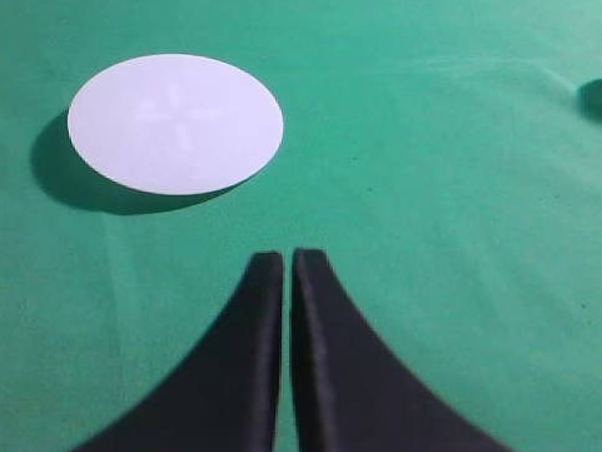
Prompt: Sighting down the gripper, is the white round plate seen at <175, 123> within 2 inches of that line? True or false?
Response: false

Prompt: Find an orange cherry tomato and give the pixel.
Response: no orange cherry tomato visible

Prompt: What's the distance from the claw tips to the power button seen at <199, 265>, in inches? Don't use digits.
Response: no power button visible

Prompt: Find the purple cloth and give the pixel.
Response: not in the image

